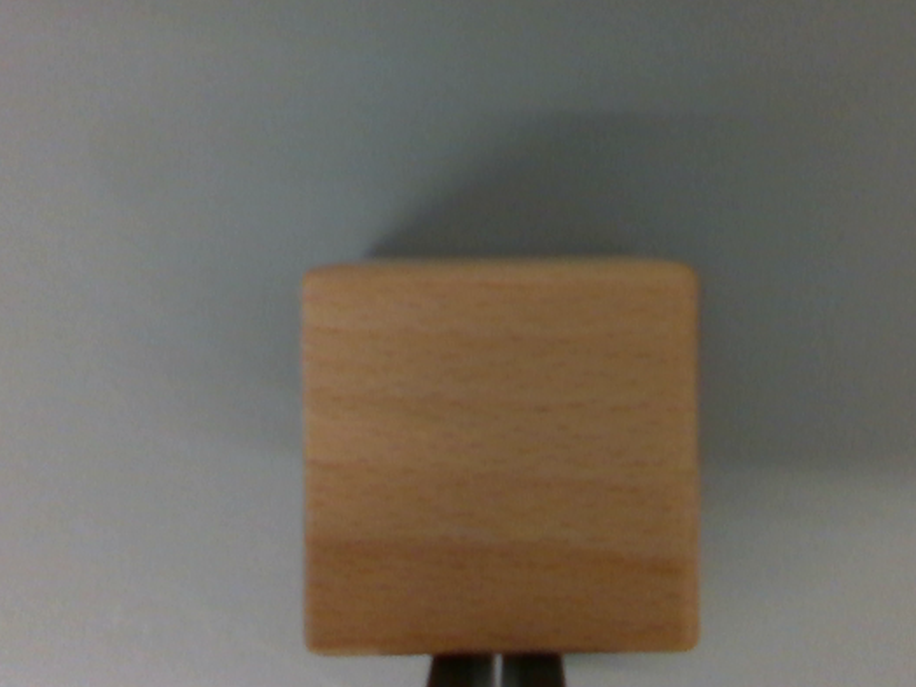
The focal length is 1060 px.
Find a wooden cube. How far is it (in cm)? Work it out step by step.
Pixel: (500, 408)
Opposite edges: (305, 458), (695, 454)
Apparent size = sqrt((695 - 305)^2 + (458 - 454)^2) = 390 px
Physical size: about 4.3 cm
Depth = focal length * physical size / apparent size = 1060 * 4.3 / 390 = 11.7 cm
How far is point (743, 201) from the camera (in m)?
0.159
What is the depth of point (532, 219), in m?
0.160
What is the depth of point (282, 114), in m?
0.159
